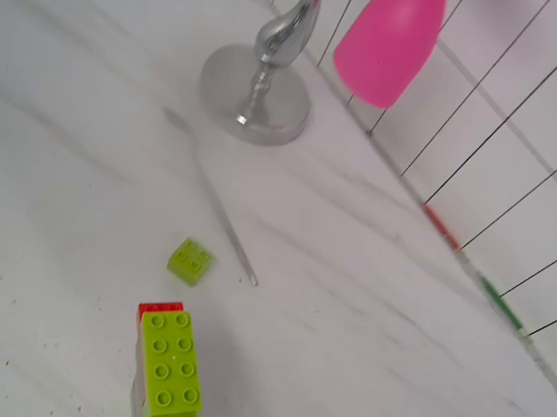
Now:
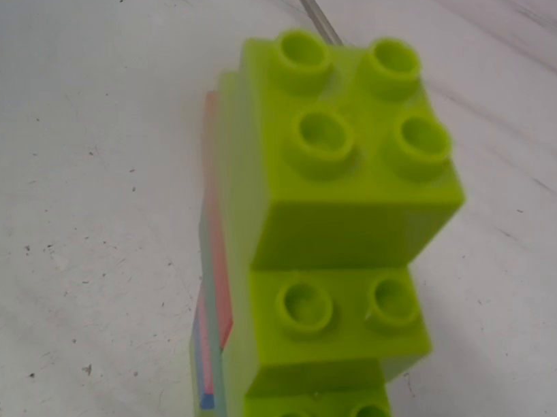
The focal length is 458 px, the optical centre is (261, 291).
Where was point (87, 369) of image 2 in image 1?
[78, 409]
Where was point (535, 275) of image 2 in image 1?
[319, 349]
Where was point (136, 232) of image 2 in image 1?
[101, 334]
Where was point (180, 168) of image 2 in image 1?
[125, 295]
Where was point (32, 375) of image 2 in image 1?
[51, 413]
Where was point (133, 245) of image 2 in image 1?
[100, 342]
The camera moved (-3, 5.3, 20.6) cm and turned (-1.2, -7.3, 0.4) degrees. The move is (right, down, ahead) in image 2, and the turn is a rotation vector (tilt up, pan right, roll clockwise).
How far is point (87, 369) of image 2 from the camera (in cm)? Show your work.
In image 1: (78, 409)
Lens distortion: small, but non-square pixels can throw off triangulation
Estimated depth ≈ 17.9 cm
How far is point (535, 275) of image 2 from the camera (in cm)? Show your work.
In image 1: (319, 349)
Lens distortion: small
Without the rotation = (319, 349) rotated by (1.2, 7.3, -0.4) degrees = (380, 340)
Parallax in x = 380 - 535 = -155 px
Pixels from centre = 380 - 261 = 119 px
Depth = (focal length × move right - pixels from centre × move ahead) / parallax = (458 × (-3) - 119 × 20.6) / (-155) = (-1374 - 2451.4) / (-155) = -3825.4 / (-155) = 24.7 cm
